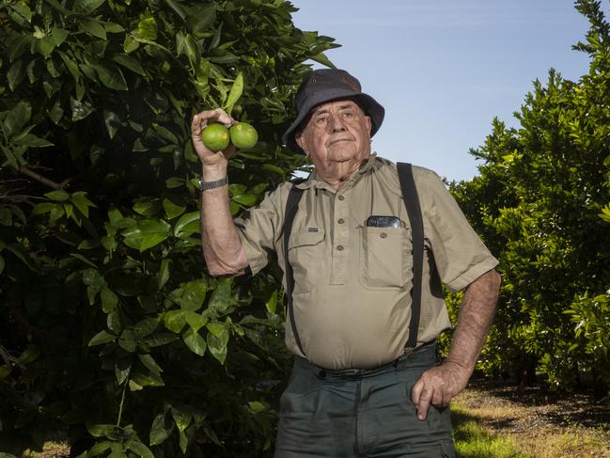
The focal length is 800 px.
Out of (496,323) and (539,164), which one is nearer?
(539,164)

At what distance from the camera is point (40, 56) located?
11.3 feet

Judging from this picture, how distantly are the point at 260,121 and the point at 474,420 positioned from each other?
1338 cm

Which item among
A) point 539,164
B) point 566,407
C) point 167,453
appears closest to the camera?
point 167,453

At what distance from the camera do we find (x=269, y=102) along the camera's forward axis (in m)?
4.59

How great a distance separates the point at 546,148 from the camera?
1289cm

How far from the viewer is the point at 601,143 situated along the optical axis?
11594 mm

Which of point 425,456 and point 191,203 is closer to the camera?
point 425,456

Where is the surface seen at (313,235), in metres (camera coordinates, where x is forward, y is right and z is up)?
(3.11, 0.03, -0.03)

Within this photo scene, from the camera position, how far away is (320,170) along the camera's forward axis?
131 inches

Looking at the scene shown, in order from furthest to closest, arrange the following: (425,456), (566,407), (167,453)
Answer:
1. (566,407)
2. (167,453)
3. (425,456)

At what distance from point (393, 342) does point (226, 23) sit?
2.20 meters

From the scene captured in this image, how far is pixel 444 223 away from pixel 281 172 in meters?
1.55

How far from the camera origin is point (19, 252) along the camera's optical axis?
3.80 m

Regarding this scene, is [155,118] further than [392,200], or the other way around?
[155,118]

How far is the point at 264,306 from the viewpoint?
439cm

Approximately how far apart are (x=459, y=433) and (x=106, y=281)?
12.0 m

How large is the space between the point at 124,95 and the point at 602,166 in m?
9.65

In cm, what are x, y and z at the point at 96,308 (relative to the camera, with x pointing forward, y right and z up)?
(415, -108, -41)

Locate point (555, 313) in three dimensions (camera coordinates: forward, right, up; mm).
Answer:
(13875, 4355, -1468)

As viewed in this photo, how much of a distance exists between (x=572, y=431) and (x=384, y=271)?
12.7m

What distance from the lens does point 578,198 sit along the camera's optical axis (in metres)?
12.3

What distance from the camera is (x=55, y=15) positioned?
3.37 meters
